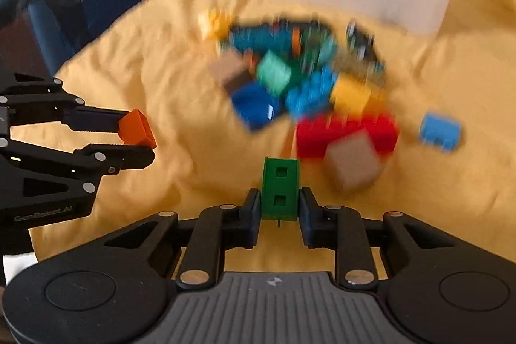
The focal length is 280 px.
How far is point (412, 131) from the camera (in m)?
0.197
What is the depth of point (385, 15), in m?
0.272
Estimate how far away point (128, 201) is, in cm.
18.2
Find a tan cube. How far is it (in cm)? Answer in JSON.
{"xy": [352, 164], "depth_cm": 16.5}
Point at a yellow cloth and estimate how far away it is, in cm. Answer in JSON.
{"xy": [507, 193], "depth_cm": 15.5}
